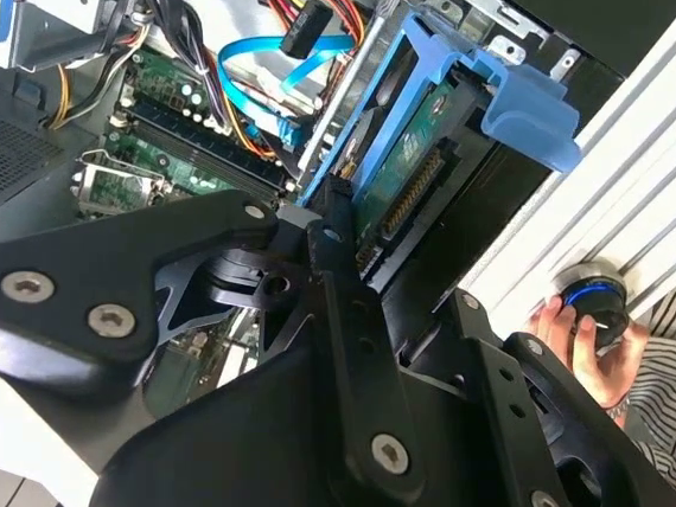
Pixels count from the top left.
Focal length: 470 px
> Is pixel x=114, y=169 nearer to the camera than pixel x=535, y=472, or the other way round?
pixel x=535, y=472
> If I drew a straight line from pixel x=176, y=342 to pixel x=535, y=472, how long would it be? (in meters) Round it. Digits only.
0.45
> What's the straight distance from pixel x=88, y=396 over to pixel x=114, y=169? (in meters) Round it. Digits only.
0.37
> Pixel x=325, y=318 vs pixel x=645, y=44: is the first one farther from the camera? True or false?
False.
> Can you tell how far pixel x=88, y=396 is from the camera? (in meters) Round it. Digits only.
0.06
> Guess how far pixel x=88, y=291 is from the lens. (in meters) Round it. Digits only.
0.07
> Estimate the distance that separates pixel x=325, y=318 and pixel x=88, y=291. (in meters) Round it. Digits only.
0.04
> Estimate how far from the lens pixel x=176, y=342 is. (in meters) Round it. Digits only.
0.48
